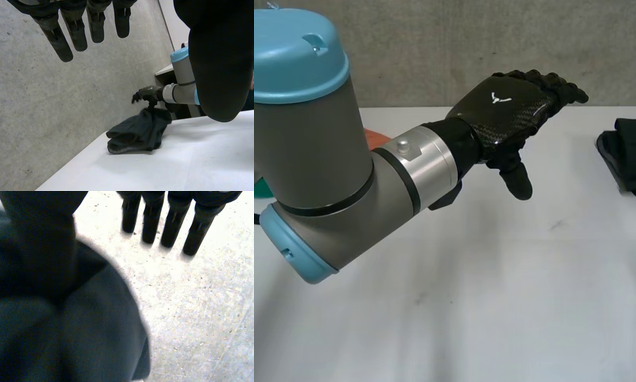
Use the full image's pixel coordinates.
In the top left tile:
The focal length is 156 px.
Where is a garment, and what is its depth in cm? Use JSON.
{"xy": [138, 131], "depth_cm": 53.4}
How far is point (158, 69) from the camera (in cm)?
185.7
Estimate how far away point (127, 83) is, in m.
1.249
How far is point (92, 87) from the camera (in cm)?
93.0
